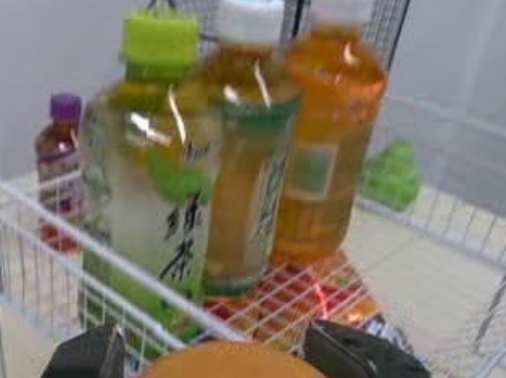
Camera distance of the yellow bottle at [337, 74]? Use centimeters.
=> approximately 30.6cm
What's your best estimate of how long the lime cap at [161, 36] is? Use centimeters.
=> approximately 2.7cm
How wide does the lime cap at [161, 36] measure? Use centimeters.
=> approximately 1.9cm
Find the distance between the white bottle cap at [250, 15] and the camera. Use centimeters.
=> approximately 25.9cm
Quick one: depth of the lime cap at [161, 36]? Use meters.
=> approximately 0.225m
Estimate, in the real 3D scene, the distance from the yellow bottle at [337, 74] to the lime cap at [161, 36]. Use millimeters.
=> approximately 118mm
